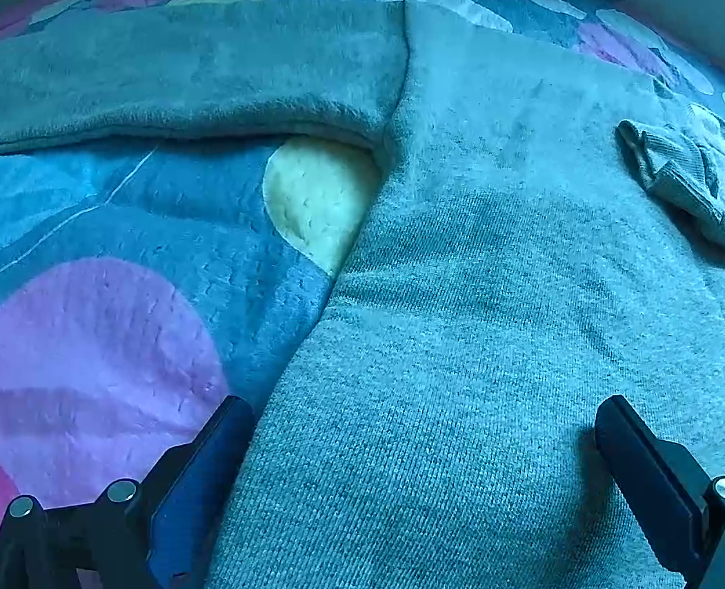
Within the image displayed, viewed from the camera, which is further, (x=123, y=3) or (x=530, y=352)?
(x=123, y=3)

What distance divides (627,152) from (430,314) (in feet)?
0.577

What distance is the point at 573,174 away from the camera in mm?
176

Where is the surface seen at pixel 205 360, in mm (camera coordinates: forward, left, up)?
(114, 45, -19)

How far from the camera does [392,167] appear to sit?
0.520ft

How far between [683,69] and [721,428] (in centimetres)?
47.4

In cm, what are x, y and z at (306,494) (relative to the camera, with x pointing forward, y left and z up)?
(8.5, 1.3, -4.4)

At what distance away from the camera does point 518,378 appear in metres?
0.112

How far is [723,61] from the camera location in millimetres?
438

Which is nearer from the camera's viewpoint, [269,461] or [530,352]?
[269,461]

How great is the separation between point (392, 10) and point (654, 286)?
0.243m

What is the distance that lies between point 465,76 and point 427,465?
0.664 ft

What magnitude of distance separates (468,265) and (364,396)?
0.062m

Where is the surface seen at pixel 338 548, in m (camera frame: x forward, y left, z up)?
(0.080, 0.007, -0.055)

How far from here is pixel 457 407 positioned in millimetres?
103

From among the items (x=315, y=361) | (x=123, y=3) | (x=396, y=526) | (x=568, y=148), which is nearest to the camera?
(x=396, y=526)

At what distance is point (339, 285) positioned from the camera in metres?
0.132

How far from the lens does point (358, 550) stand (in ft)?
0.262

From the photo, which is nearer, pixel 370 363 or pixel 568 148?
pixel 370 363

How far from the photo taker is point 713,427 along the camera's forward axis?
0.349 ft

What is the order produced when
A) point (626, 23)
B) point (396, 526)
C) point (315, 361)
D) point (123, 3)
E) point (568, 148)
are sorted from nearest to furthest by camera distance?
point (396, 526)
point (315, 361)
point (568, 148)
point (123, 3)
point (626, 23)

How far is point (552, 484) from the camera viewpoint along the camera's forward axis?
0.090 metres

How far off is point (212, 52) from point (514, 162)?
177mm
